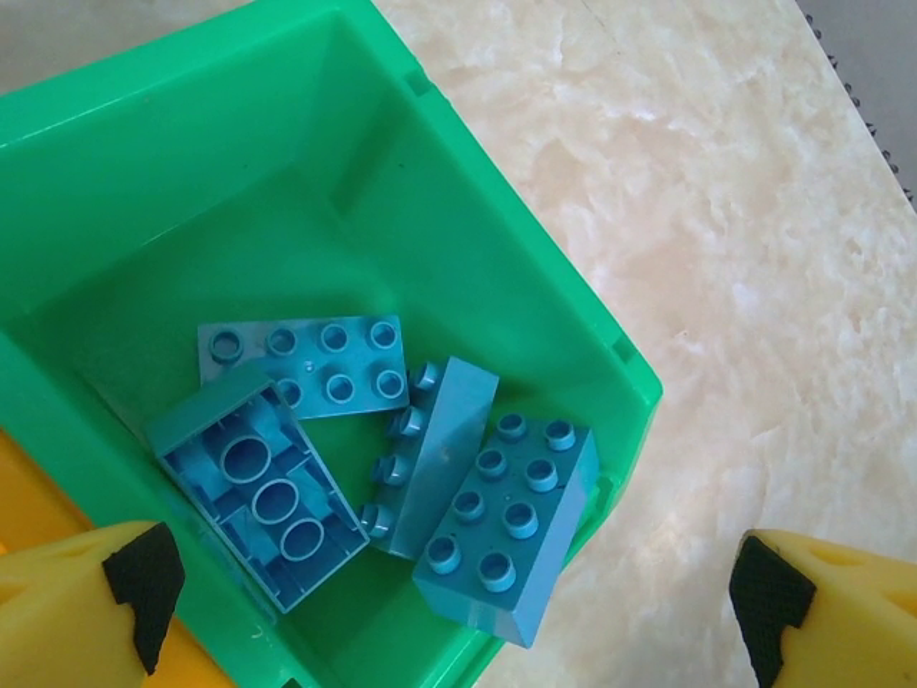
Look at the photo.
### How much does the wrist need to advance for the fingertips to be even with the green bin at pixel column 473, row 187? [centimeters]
8 cm

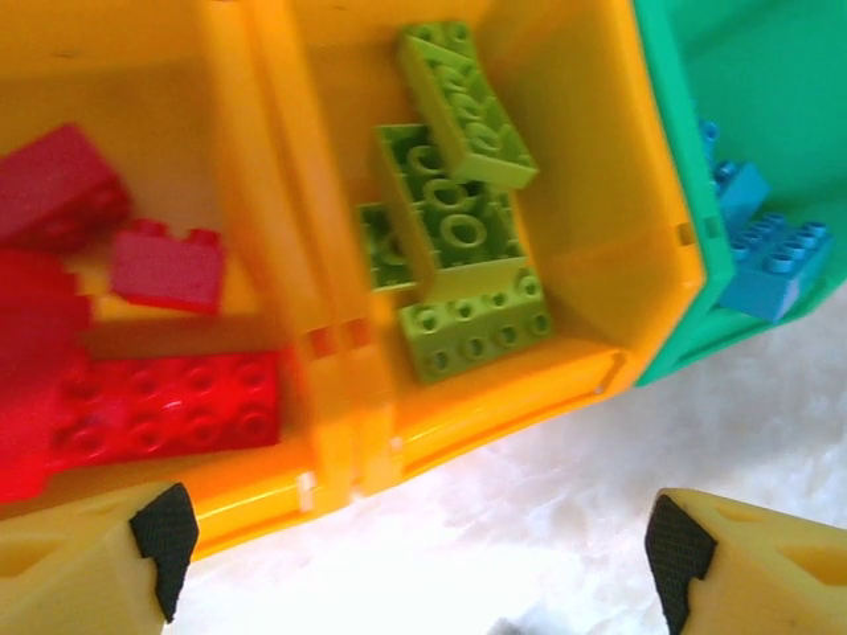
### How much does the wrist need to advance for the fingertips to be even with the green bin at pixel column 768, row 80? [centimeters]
18 cm

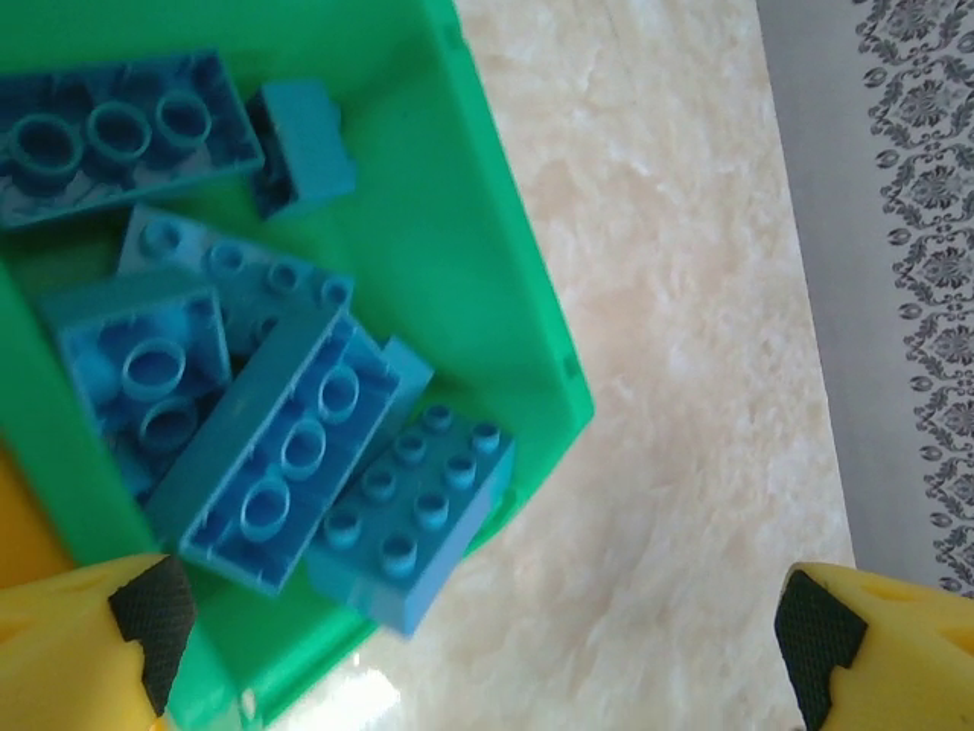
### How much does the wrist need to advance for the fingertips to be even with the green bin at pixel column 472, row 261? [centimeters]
10 cm

